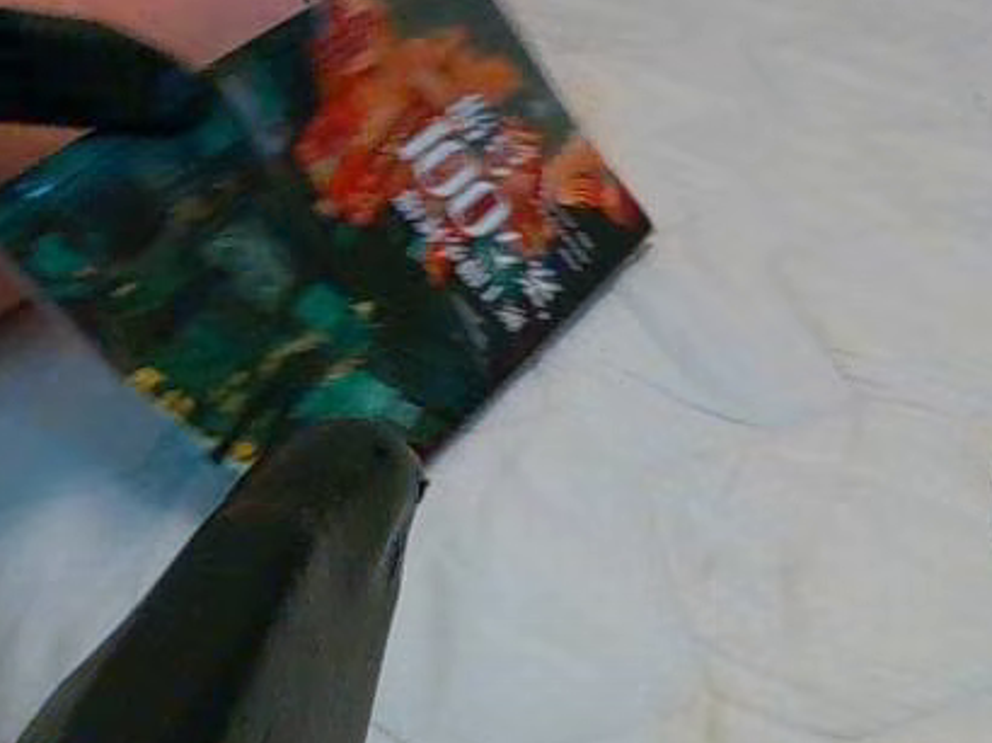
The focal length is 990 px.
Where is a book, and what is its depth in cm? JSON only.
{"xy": [388, 216], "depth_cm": 34.8}
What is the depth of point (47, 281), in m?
0.280
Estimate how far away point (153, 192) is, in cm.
29.9
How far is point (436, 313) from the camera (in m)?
0.354
